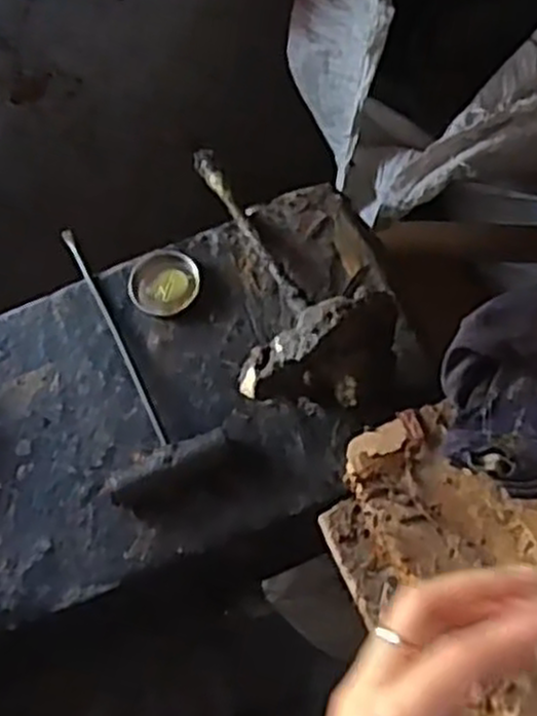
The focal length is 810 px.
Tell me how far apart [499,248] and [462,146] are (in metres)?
0.370

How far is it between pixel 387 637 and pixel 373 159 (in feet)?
1.834

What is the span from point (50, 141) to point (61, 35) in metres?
0.145

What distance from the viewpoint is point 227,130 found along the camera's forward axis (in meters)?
0.998

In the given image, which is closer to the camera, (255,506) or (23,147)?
(255,506)

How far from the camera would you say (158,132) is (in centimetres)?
97.6

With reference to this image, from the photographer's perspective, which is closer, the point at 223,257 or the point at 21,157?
the point at 223,257

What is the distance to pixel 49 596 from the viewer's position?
1.890 feet

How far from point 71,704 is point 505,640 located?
946 millimetres

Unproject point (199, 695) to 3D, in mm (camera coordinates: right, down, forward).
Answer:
(-101, 491, 1245)

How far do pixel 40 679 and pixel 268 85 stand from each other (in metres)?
0.810

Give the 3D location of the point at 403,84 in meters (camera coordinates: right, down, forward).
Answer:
(0.129, -0.262, 0.746)

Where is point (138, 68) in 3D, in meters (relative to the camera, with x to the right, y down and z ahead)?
(-0.150, -0.333, 0.895)

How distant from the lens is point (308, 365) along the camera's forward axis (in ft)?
1.807

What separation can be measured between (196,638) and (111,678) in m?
0.138

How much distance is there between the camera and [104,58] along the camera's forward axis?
2.852 ft

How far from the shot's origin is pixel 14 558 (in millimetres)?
585

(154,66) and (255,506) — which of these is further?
(154,66)

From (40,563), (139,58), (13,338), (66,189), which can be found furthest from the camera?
(66,189)

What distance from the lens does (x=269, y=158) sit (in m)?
1.035

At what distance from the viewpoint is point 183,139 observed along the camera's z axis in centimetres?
99.1

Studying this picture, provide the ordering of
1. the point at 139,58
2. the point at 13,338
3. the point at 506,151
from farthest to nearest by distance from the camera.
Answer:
the point at 139,58, the point at 506,151, the point at 13,338

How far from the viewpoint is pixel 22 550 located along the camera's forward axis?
1.925 feet
